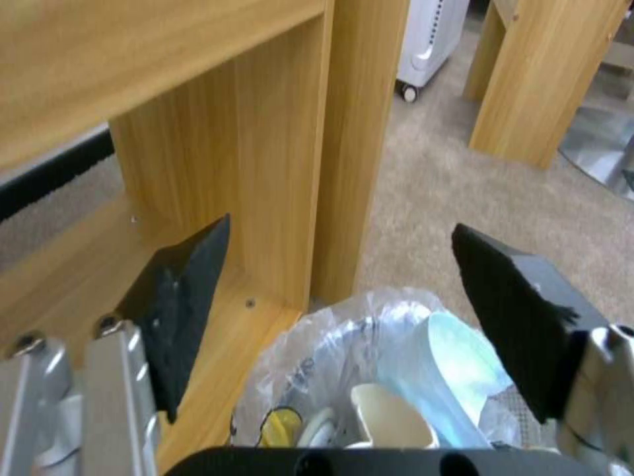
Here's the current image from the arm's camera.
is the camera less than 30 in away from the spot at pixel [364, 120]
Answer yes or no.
Yes.
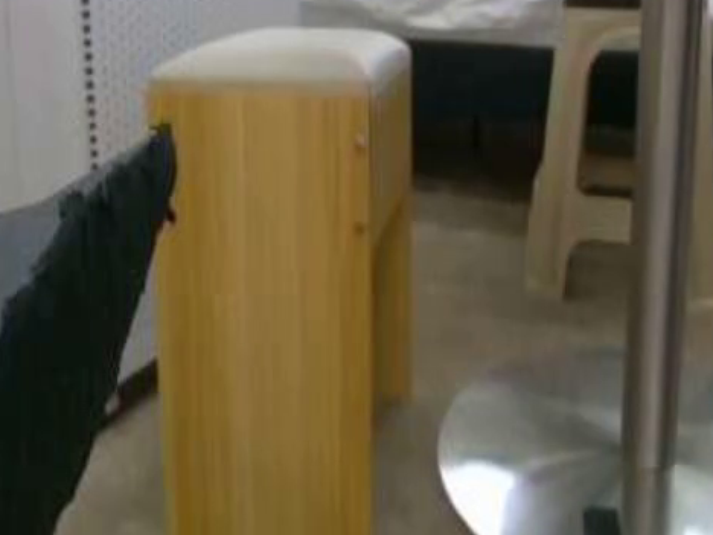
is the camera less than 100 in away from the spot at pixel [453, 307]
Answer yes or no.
Yes.
